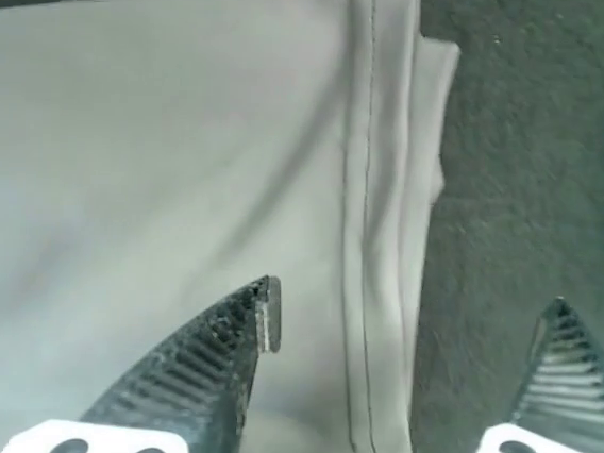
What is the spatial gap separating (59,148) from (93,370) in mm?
80

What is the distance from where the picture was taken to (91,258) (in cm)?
17.0

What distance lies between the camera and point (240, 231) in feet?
0.539

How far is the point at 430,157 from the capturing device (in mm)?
160

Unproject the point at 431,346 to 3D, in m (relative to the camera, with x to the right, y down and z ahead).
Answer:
(0.048, 0.044, 0.181)

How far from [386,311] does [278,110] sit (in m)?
0.076

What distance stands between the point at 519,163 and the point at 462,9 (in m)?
0.052

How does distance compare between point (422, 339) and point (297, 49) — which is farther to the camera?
point (422, 339)

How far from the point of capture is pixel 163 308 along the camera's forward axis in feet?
0.562

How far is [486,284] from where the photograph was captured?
0.173m

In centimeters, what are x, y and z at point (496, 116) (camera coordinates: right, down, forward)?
(6.3, -3.6, 15.7)

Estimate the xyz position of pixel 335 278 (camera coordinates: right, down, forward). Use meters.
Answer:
(0.011, 0.018, 0.165)

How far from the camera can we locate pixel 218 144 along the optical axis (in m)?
0.159

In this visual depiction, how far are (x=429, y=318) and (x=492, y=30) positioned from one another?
0.326 ft

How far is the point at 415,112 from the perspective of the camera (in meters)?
0.155

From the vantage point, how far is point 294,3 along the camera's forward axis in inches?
6.03

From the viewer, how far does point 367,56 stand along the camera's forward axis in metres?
0.150

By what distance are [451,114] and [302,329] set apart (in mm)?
88

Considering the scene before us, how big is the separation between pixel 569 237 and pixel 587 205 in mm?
12
